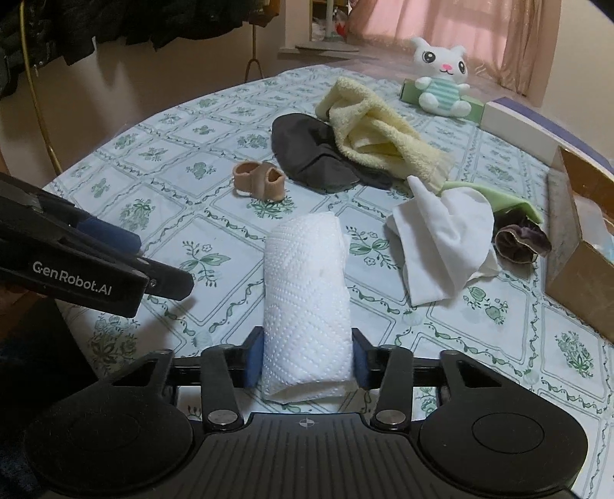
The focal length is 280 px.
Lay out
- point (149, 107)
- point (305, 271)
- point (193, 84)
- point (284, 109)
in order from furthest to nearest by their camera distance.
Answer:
point (193, 84) > point (149, 107) > point (284, 109) > point (305, 271)

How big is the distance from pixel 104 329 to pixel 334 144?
28.2 centimetres

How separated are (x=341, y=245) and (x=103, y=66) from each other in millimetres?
1410

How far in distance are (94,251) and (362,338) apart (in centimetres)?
11.8

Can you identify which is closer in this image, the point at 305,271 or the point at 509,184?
the point at 305,271

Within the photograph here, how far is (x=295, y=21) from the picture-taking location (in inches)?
51.32

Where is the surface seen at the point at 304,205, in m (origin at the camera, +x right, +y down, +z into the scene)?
(-0.001, -0.053, 0.251)

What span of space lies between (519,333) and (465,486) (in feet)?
0.607

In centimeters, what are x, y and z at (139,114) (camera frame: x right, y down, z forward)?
(-79.5, -72.1, 106.9)

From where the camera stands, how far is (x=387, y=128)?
24.9cm

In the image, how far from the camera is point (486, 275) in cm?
19.6

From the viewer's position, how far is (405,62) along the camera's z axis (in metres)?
1.213

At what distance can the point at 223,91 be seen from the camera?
494 mm

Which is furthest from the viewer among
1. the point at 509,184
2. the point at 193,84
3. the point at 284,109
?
the point at 193,84

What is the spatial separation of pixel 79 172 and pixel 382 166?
41.3cm

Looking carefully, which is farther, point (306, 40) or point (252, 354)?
point (306, 40)

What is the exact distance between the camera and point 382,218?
0.243m

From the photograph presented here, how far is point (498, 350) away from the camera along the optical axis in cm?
15.8

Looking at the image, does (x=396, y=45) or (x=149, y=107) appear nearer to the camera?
(x=149, y=107)

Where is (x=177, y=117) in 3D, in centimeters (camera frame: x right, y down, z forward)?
(-22.0, -25.3, 40.9)

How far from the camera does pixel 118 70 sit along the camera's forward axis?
0.856 m

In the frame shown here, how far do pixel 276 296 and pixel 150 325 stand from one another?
0.318 feet

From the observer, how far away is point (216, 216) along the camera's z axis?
0.239 metres
